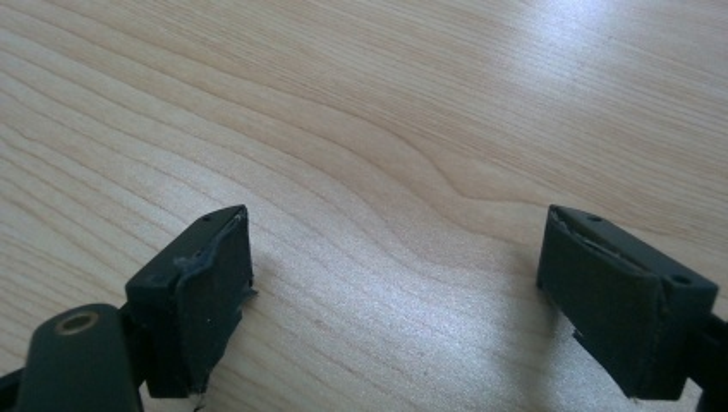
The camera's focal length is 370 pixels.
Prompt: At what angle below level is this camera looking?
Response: 63 degrees

